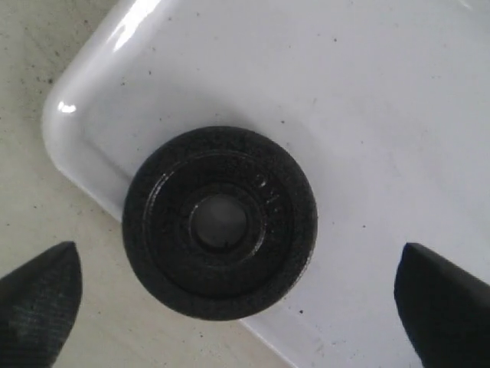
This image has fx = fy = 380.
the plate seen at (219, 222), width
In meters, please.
0.092 metres
